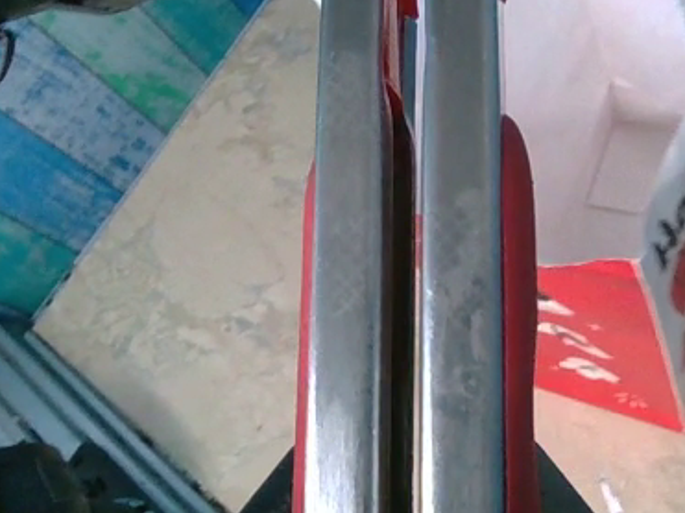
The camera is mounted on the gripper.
Of the spot at pixel (x=52, y=238) and the spot at pixel (x=514, y=233), nearest the camera position is the spot at pixel (x=514, y=233).
The range from the camera to the spot at pixel (x=571, y=286) is 10.1 inches.
Going straight from the spot at pixel (x=571, y=286) to the spot at pixel (x=52, y=238) covers 25.6 inches.
The distance between the lens and the spot at pixel (x=211, y=369) is 23.7 inches.
From the spot at pixel (x=65, y=477) to the spot at pixel (x=641, y=347) it is 14.7 inches.
In this image, the depth of the spot at pixel (x=191, y=327) is roughly 24.9 inches.
